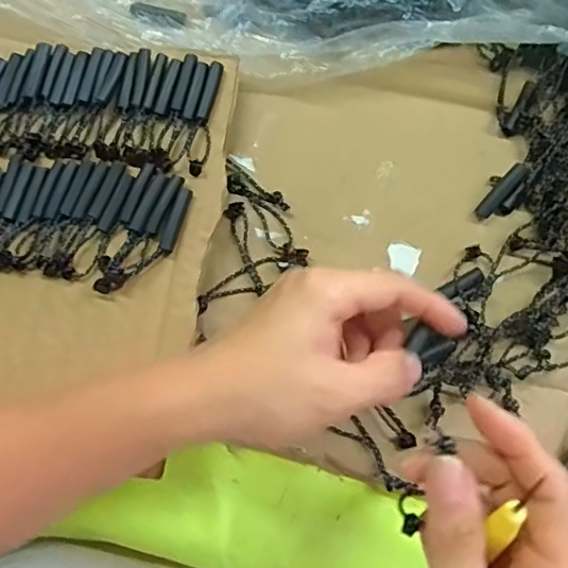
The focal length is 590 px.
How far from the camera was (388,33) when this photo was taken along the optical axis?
35.3 cm

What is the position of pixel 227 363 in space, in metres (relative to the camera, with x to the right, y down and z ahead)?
(-0.023, 0.031, 0.240)

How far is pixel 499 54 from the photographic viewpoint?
1.223 feet

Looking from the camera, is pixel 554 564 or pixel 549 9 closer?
pixel 554 564

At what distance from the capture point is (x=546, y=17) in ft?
1.102

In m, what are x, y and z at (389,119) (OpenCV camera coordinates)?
(0.067, -0.107, 0.372)

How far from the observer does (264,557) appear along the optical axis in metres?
0.345

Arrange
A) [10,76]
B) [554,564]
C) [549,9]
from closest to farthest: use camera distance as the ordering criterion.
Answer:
1. [554,564]
2. [549,9]
3. [10,76]

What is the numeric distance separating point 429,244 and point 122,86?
0.698 ft

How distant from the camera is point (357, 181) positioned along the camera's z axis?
37.2 cm

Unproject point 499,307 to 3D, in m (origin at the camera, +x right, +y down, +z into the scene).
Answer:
(0.123, 0.012, 0.344)

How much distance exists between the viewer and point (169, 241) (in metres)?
0.337

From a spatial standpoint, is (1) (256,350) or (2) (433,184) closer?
(1) (256,350)

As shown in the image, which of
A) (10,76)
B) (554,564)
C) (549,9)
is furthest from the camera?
(10,76)

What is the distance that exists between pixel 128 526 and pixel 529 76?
363 mm

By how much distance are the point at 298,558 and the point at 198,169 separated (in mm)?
228

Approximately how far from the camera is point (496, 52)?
37.3 cm

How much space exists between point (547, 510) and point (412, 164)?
215 millimetres

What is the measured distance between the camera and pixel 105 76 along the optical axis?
1.182 feet

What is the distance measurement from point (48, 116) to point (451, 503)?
0.311m

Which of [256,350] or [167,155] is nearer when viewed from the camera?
[256,350]

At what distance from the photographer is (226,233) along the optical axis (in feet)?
1.188

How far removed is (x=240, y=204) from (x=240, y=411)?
15.8cm
